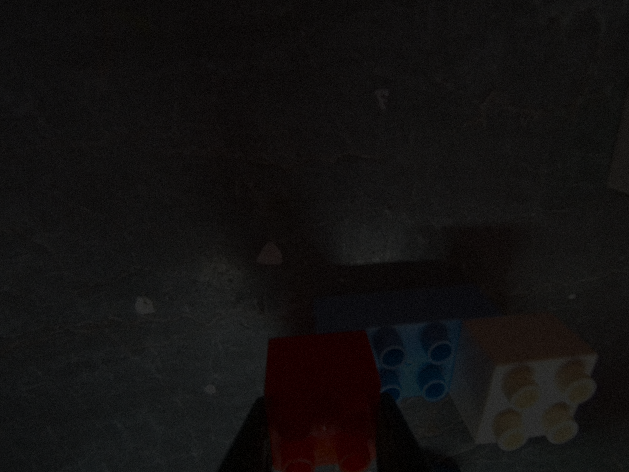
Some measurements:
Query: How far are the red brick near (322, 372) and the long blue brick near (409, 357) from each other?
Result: Roughly 3.5 cm.
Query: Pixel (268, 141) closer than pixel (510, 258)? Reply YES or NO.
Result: YES.
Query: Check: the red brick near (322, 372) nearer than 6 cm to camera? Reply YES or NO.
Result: NO.
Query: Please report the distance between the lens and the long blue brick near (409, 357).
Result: Roughly 10.5 cm.
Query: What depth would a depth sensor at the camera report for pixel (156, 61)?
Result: Roughly 8.4 cm.
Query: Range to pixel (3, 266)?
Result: Roughly 10.3 cm.
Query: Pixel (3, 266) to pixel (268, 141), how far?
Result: Roughly 9.4 cm.
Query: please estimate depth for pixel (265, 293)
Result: Roughly 11.4 cm.
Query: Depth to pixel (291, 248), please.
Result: Roughly 10.8 cm.
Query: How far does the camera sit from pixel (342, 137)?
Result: Roughly 9.5 cm.
